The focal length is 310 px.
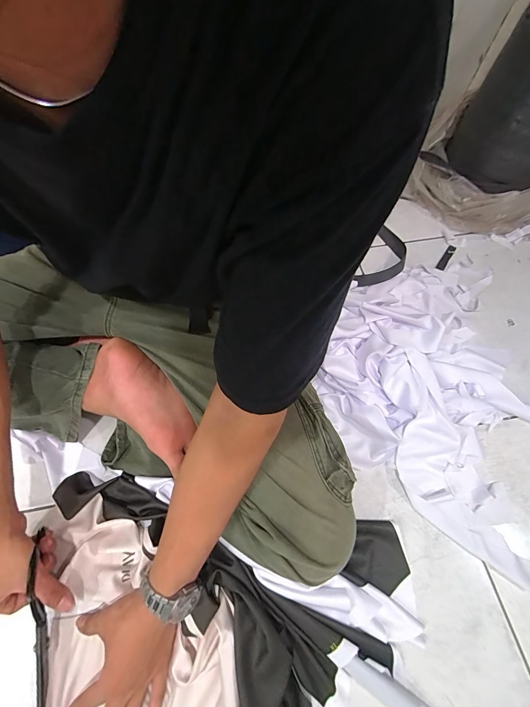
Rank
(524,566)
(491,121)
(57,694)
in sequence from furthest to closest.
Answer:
(491,121) → (524,566) → (57,694)

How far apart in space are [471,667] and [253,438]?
16.27 inches

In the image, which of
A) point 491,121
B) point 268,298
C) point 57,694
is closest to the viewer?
point 268,298

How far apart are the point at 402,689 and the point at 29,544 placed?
18.49 inches

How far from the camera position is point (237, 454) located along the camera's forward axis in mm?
291

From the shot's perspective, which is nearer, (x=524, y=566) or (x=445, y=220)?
(x=524, y=566)

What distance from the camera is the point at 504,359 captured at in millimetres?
555

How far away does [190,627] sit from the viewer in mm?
359

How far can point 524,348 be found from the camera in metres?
0.567

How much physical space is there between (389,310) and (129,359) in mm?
434

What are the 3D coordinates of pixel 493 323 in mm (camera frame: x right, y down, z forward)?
(432, -57, 594)

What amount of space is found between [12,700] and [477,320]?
2.882ft

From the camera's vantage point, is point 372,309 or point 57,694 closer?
point 57,694

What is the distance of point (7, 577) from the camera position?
1.096 ft

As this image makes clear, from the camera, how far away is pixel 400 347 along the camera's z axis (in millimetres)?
504

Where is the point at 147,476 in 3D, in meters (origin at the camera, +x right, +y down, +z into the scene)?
(-0.168, 0.175, 0.436)

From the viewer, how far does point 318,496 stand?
341 mm

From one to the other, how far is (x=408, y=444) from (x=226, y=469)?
32.0 cm

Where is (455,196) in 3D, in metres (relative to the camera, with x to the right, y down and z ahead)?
(0.423, -0.350, 0.692)

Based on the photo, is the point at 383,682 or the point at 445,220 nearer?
the point at 383,682

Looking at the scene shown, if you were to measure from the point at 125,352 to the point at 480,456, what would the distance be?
55.1cm

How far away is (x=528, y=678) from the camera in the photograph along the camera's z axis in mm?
383

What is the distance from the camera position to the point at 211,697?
14.40 inches
